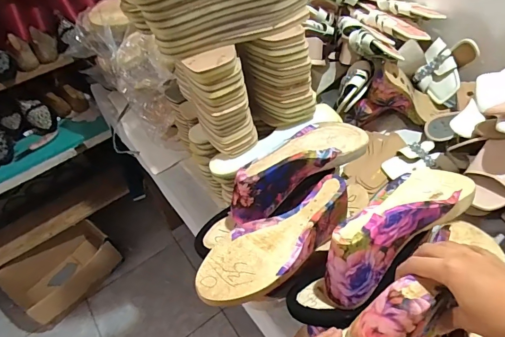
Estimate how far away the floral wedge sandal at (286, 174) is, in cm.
53.7
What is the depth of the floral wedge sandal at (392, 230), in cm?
45.6
